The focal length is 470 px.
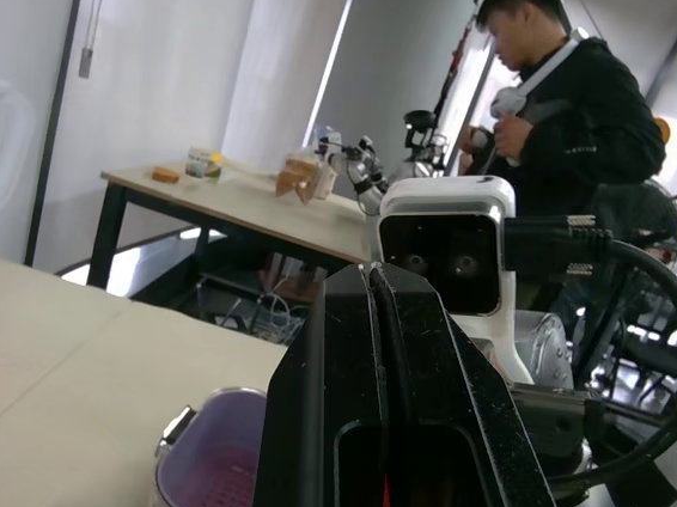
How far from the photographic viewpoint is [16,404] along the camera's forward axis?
39.9 cm

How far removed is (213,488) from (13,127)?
0.348m

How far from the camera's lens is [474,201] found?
16.5cm

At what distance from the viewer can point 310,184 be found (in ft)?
5.736

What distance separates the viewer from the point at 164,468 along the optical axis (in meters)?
0.283

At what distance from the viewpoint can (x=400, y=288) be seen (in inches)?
3.08

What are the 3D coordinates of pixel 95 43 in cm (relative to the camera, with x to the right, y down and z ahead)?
(-64.0, -55.3, 119.9)

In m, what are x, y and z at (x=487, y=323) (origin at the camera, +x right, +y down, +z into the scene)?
(0.055, 0.026, 0.177)

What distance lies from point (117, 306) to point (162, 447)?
0.381m

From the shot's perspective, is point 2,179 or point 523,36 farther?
point 523,36

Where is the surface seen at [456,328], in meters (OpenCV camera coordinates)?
(0.018, 0.011, 0.072)

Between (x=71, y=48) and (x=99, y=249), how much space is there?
507 millimetres

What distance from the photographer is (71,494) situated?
13.18 inches

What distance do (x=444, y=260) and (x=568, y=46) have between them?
1196mm

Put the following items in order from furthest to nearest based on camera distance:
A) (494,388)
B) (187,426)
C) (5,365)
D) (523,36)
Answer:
(523,36)
(5,365)
(187,426)
(494,388)

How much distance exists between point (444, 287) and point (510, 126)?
3.259ft

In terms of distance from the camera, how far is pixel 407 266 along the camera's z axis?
184 mm

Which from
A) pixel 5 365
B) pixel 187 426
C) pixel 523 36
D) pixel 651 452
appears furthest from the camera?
pixel 523 36

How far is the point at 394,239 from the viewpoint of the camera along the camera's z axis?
7.18 inches

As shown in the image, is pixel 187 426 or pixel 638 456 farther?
pixel 187 426

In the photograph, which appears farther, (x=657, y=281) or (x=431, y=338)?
(x=657, y=281)

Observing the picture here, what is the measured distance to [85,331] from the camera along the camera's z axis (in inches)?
21.18

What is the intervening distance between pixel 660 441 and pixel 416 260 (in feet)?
0.310
